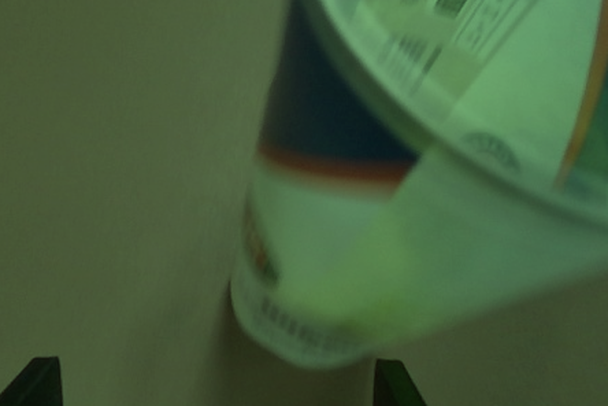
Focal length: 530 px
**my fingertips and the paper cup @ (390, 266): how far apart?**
Roughly 75 mm

